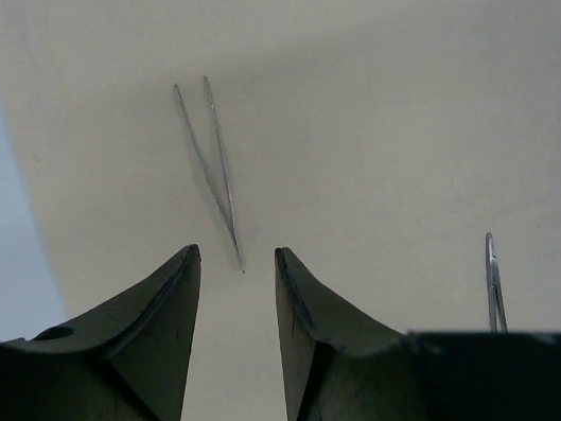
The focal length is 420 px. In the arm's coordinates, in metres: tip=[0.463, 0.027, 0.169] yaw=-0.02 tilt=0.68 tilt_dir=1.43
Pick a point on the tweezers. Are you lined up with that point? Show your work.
Tweezers: at (495, 303)
Where the gripper would land, going straight down: (228, 188)
Offset right in the picture ≈ 0.217 m
Offset up in the picture ≈ -0.097 m
Picture right, in the arm's axes = (cos(yaw), sin(yaw)) = (cos(-0.02), sin(-0.02)) = (1.000, -0.020)
Picture up, in the arm's axes = (-sin(yaw), cos(yaw)) = (0.020, 1.000)
Move = offset right × picture right + offset up × picture up = 0.217 × (1.000, -0.020) + (-0.097) × (0.020, 1.000) = (0.215, -0.101) m
Target = tip + move = (0.463, 0.027) + (0.215, -0.101) = (0.678, -0.074) m
Distance to move = √(0.215² + (-0.101)²) = 0.238 m
Lined up (within 0.02 m)? 0.238 ≥ 0.02, so no
